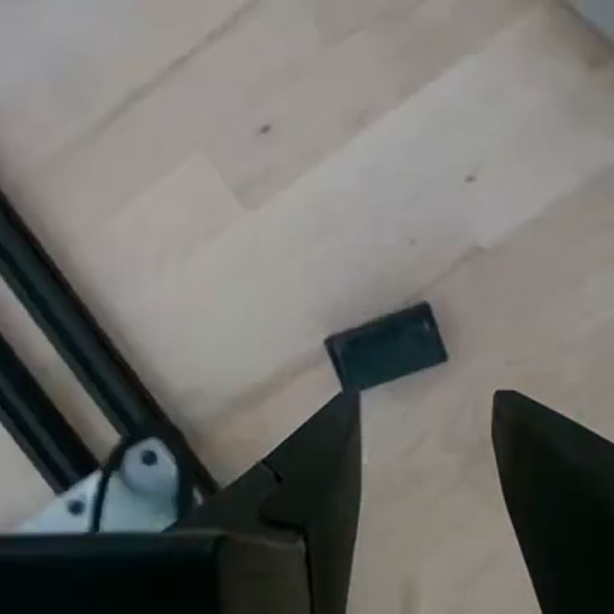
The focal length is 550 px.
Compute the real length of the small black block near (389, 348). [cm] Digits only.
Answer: 6
